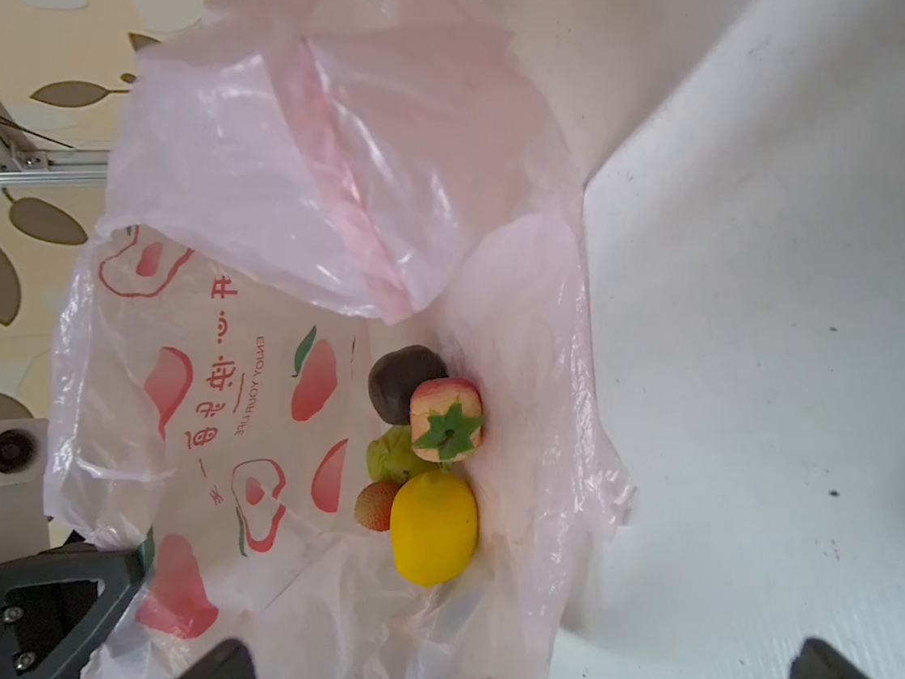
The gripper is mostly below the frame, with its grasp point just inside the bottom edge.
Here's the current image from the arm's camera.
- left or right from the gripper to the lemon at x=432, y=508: Left
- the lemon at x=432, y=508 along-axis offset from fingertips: 23.6 cm
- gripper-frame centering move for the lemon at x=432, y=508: Left: 6.1 cm, then down: 17.2 cm
